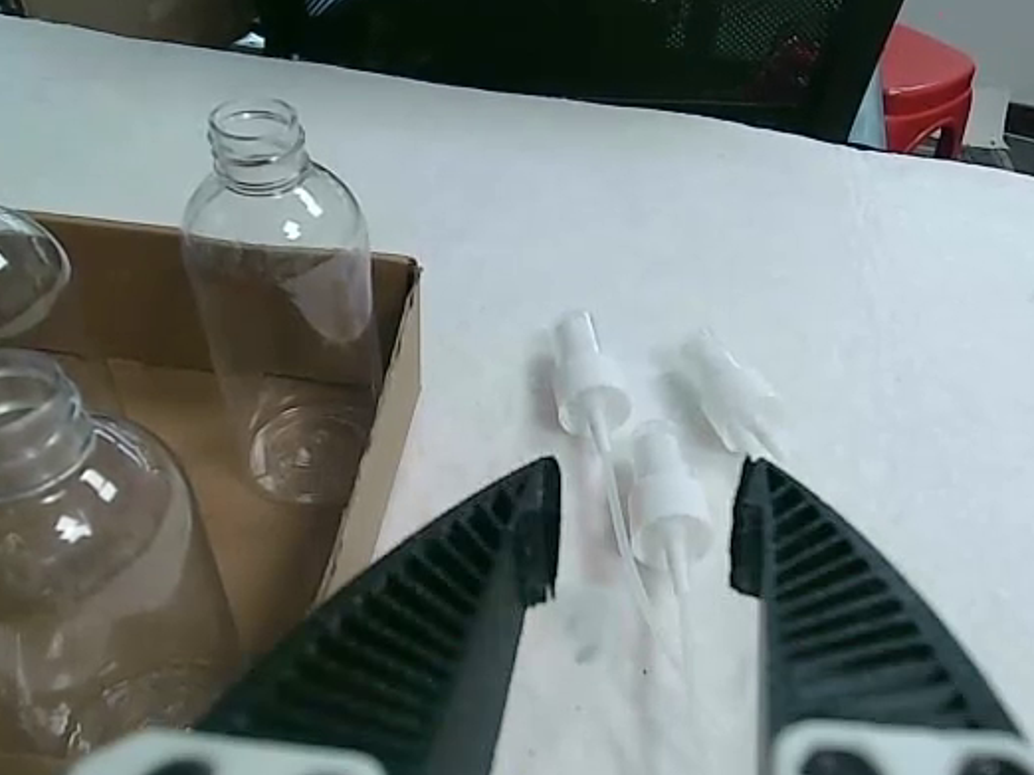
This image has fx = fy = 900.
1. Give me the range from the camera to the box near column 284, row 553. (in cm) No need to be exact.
25 centimeters.
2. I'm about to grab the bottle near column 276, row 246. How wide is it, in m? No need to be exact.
0.04 meters.
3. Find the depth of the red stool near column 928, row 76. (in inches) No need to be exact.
38 inches.
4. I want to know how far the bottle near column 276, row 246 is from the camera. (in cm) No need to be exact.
20 centimeters.
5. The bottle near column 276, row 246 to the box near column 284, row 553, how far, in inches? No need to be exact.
4 inches.
